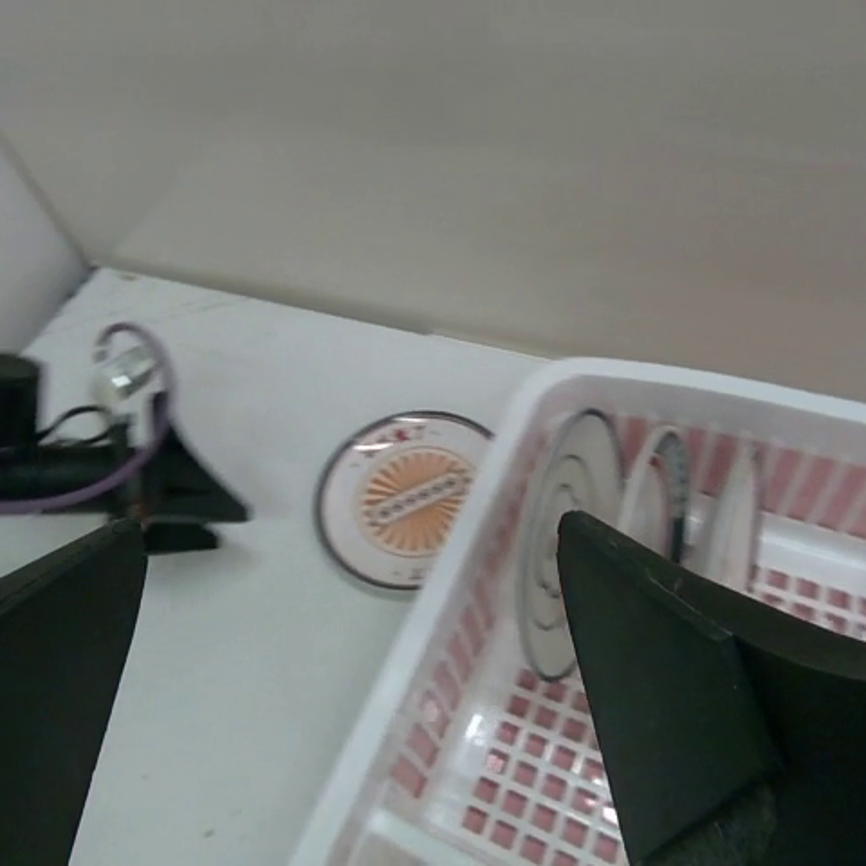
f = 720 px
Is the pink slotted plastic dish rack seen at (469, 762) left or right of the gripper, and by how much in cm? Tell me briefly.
That's 7.0 cm right.
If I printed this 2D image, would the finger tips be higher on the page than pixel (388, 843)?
Yes.
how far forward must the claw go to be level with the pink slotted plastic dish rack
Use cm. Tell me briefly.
I'd say 6.0 cm.
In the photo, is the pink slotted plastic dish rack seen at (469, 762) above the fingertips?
No.
